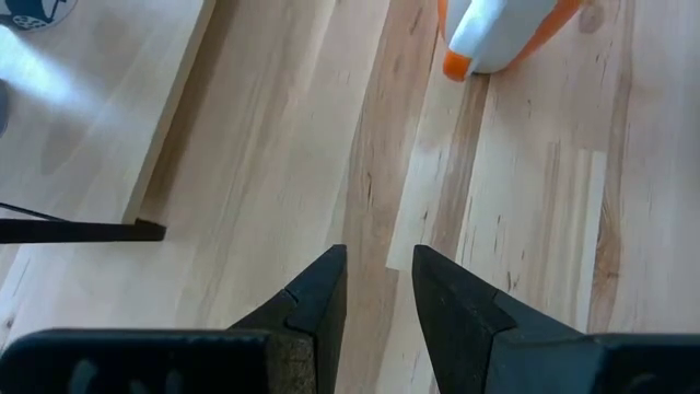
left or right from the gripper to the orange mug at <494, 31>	right
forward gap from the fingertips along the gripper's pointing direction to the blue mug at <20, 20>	18 centimetres
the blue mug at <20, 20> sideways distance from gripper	left 24 centimetres
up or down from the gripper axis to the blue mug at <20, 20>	up
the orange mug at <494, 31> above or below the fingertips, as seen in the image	above
